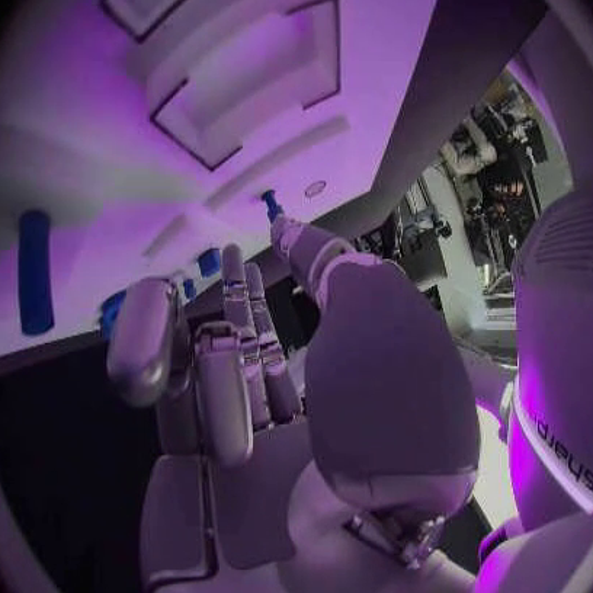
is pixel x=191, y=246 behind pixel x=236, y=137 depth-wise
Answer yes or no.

yes

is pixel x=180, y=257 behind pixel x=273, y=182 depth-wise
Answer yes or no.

yes

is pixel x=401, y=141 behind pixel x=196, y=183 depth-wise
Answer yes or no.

yes

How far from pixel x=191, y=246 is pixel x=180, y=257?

19 millimetres

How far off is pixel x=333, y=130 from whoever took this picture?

118 millimetres

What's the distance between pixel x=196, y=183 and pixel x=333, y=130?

95 millimetres

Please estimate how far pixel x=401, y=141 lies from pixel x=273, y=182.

145 millimetres

